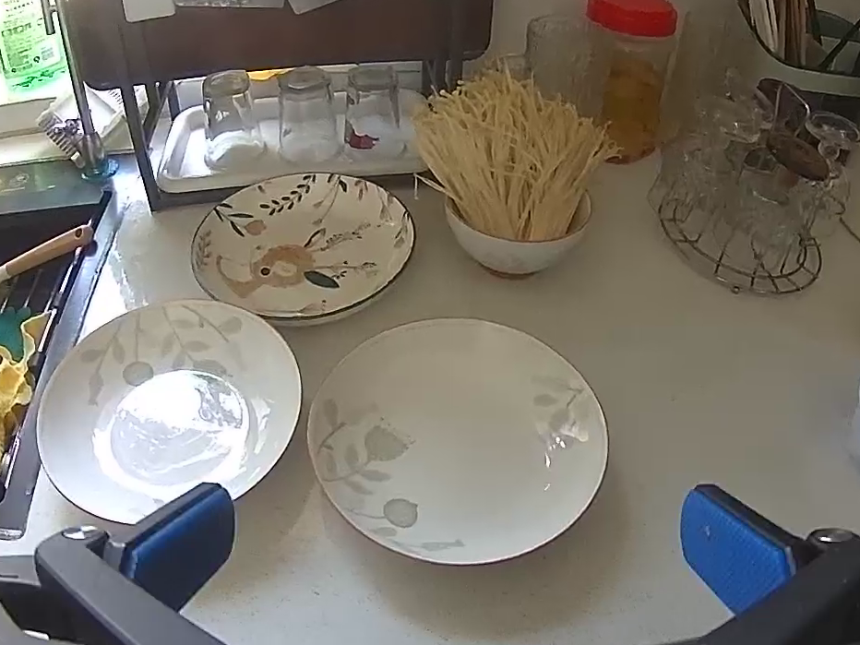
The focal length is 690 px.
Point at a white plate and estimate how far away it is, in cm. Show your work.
Position in the image: (458, 440)
Edge pixels: (307, 441), (606, 441)
Span in pixels = 606 - 307 = 299 px
Real span ≈ 18.4 cm
Depth = focal length × real span / span in pixels = 690 × 18.4 / 299 = 42.5 cm
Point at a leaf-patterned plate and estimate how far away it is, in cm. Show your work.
Position in the image: (314, 244)
Edge pixels: (192, 247), (412, 247)
Span in pixels = 412 - 192 = 220 px
Real span ≈ 18.2 cm
Depth = focal length × real span / span in pixels = 690 × 18.2 / 220 = 57.1 cm
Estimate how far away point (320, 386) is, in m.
0.438
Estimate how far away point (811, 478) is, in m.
0.448
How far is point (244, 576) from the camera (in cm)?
37.8
